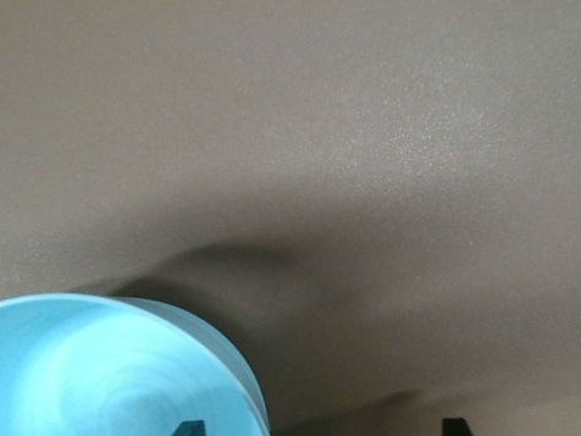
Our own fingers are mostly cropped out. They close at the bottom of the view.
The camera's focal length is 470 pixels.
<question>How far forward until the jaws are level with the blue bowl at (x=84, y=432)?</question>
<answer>The approach depth from the fingertips to the blue bowl at (x=84, y=432) is about 19 millimeters.</answer>
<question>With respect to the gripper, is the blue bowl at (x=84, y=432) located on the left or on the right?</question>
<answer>To bring the tool in line with the blue bowl at (x=84, y=432), nudge it left.</answer>
